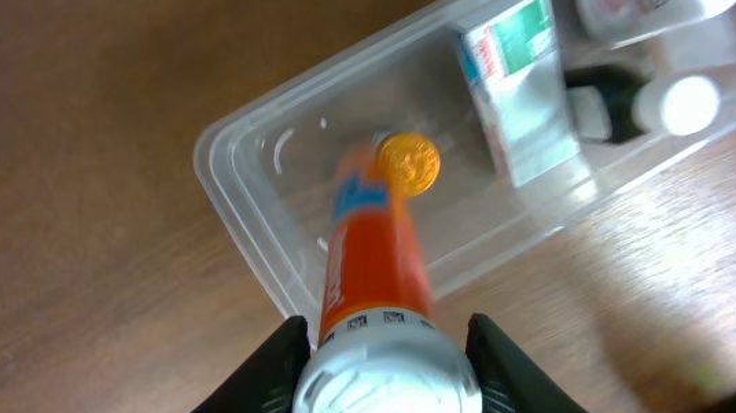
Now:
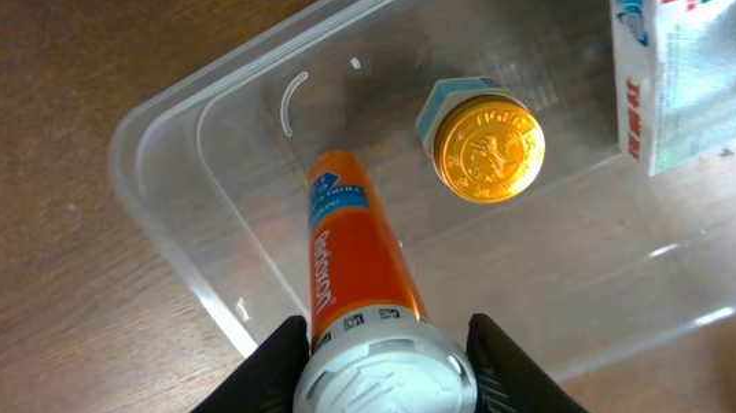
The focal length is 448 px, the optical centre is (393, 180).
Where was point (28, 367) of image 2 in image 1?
[58, 374]
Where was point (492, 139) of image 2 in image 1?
[406, 154]
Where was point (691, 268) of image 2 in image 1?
[567, 261]
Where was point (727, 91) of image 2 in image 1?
[544, 126]
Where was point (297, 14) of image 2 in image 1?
[286, 95]
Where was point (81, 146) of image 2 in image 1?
[133, 185]
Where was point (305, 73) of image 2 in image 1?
[291, 129]
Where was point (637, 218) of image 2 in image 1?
[522, 224]
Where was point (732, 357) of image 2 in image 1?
[614, 334]
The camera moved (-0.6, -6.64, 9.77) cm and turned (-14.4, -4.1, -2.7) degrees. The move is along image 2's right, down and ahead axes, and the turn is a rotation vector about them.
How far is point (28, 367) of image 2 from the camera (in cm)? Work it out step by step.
In image 1: (58, 374)
Lens distortion: small
With the camera's turn undone = (58, 374) rotated by (14.4, 4.1, 2.7) degrees = (120, 232)
Shift in y = 232 - 367 = -135 px
Pixels from centre = 232 - 180 = 52 px
Depth = (focal length * move down - pixels from centre * move ahead) / shift = (448 * (-6.64) - 52 * 9.77) / (-135) = (-2974.72 - 508.04) / (-135) = -3482.76 / (-135) = 25.8 cm
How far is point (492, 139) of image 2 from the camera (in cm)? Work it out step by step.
In image 1: (406, 154)
Lens distortion: small
With the camera's turn undone = (406, 154) rotated by (14.4, 4.1, 2.7) degrees = (444, 38)
Shift in y = 38 - 139 = -101 px
Pixels from centre = 38 - 180 = -142 px
Depth = (focal length * move down - pixels from centre * move ahead) / shift = (448 * (-6.64) - (-142) * 9.77) / (-101) = (-2974.72 - (-1387.34)) / (-101) = -1587.38 / (-101) = 15.7 cm
